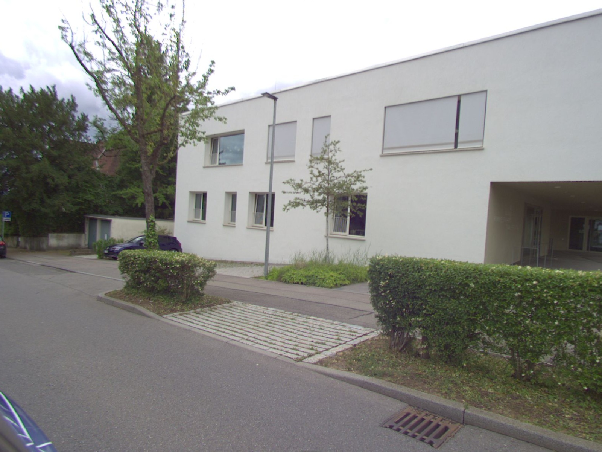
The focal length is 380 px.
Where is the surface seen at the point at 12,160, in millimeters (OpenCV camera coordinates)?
(-19781, -4367, 26352)

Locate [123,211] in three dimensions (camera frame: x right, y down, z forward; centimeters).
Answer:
(-1504, -122, 3238)

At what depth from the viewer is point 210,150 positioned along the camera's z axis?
78.1 ft

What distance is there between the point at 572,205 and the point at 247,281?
20801mm

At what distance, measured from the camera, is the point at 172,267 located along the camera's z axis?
293 inches

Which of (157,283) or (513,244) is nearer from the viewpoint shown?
(157,283)

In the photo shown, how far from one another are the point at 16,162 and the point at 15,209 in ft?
28.2

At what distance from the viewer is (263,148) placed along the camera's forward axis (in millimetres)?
19554

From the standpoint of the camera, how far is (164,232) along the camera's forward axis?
2853 cm

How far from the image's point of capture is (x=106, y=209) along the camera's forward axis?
1219 inches

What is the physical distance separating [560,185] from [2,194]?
118 feet

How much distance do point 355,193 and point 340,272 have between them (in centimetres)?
311

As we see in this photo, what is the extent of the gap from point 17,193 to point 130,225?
26.3 ft

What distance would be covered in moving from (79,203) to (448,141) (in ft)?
89.3

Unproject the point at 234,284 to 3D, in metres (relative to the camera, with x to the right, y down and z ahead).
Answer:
(-1.96, 1.68, 11.20)

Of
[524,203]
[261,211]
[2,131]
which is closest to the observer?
[524,203]

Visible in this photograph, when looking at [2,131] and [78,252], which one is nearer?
[78,252]

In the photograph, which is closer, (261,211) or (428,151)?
(428,151)

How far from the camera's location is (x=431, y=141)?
13487 millimetres

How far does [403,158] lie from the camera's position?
14.2m

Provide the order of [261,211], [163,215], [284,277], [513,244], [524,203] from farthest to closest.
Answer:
1. [163,215]
2. [261,211]
3. [524,203]
4. [513,244]
5. [284,277]

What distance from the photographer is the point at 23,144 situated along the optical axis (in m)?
26.3

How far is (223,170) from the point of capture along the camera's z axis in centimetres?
2197
